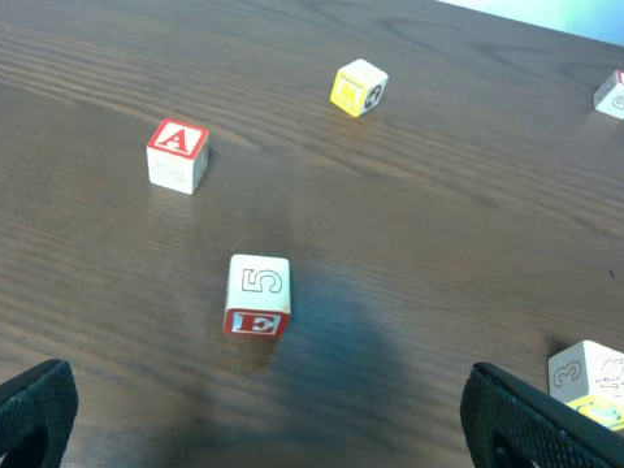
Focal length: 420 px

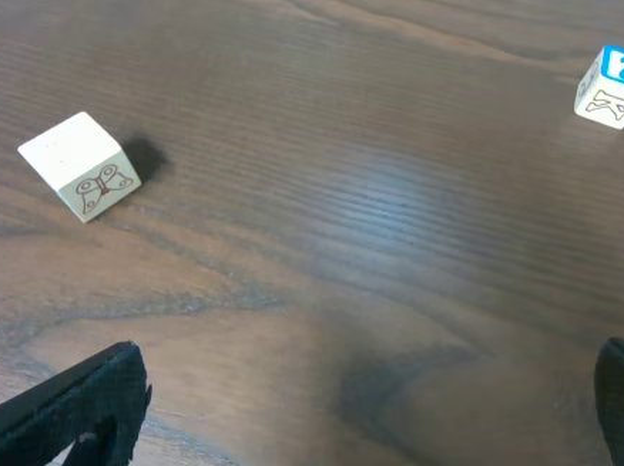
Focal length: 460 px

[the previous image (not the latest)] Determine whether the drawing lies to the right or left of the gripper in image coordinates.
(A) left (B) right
B
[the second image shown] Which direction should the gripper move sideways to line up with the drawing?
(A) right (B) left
B
